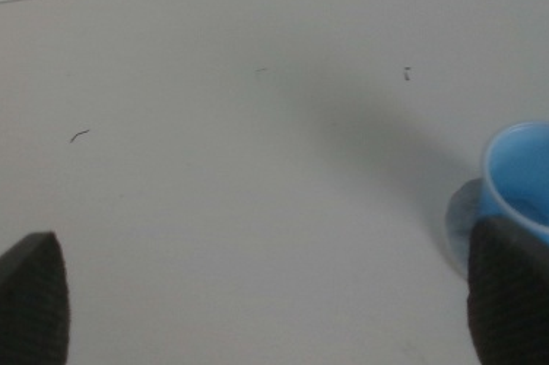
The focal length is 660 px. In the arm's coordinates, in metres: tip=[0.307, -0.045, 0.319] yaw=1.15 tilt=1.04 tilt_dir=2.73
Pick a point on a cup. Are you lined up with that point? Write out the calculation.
Cup: pixel (548, 181)
Going straight down, the gripper lands: below the image
Gap right in the image ≈ 0.165 m
Gap up in the image ≈ 0.154 m
Image right, in the arm's axes = (cos(yaw), sin(yaw)) = (cos(1.15), sin(1.15)) = (0.408, 0.913)
Image up, in the arm's axes = (-sin(yaw), cos(yaw)) = (-0.913, 0.408)
Move = gap right · image right + gap up · image up = 0.165 · (0.408, 0.913) + 0.154 · (-0.913, 0.408) = (-0.073, 0.213) m
Target = tip + move = (0.307, -0.045) + (-0.073, 0.213) = (0.234, 0.168) m
Length of the move = √((-0.073)² + 0.213²) = 0.225 m
Lined up (within 0.02 m)? 0.225 ≥ 0.02, so no
